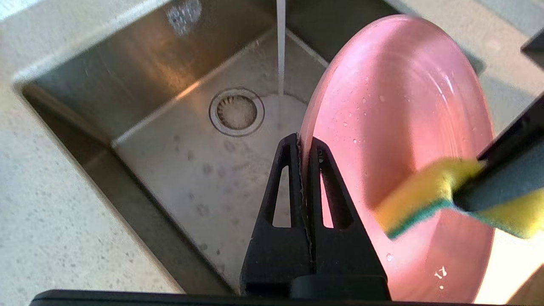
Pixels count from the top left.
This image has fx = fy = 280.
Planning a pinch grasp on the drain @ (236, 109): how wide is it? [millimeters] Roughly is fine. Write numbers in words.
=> One hundred eighteen millimetres
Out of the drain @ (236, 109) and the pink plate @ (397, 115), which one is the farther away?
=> The drain
